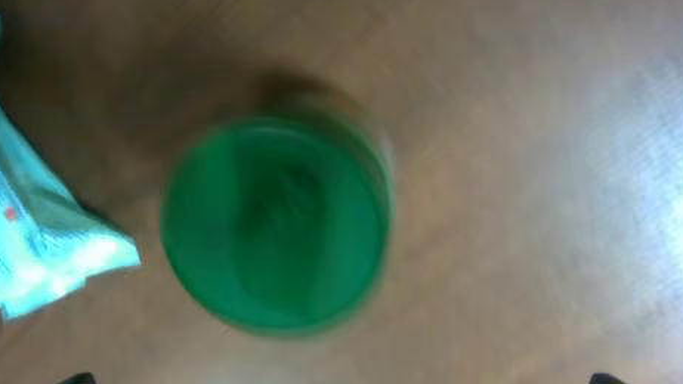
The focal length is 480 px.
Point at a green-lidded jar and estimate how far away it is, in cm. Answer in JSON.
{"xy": [278, 204], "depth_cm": 13.0}
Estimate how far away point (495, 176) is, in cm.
20.5
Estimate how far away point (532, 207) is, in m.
0.208
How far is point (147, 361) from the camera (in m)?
0.261
